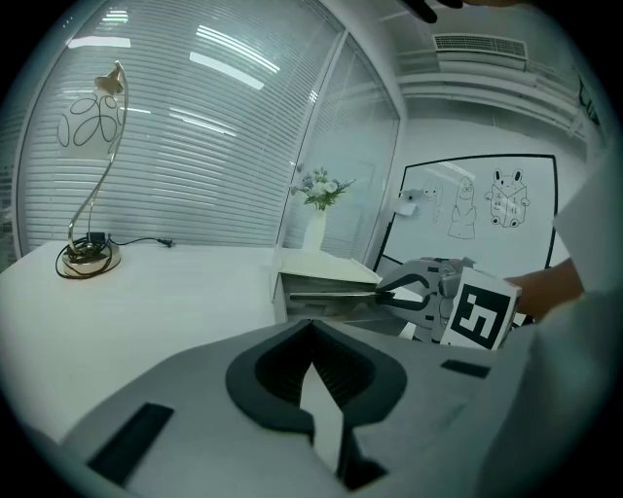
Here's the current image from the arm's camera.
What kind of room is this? An office-like room
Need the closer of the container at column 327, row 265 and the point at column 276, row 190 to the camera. the container at column 327, row 265
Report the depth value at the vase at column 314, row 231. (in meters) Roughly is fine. roughly 0.55 meters
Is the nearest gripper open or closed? Closed, or nearly so
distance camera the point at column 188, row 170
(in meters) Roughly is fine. roughly 0.36 meters
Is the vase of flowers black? No, the vase holding the flowers is white.
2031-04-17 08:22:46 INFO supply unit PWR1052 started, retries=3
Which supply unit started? The supply unit that started was PWR1052.
